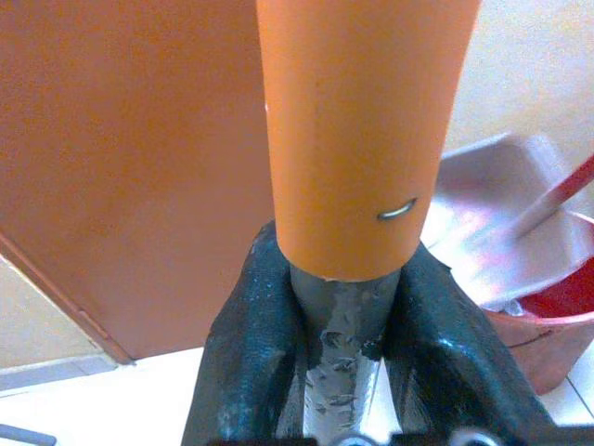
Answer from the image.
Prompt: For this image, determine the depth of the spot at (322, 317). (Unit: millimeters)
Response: 68 millimeters

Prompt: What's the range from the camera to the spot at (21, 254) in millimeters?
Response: 793 millimeters

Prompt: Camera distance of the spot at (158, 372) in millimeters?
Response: 1132 millimeters

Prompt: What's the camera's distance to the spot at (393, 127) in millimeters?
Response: 52 millimeters

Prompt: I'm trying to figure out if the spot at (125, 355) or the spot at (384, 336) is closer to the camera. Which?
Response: the spot at (384, 336)

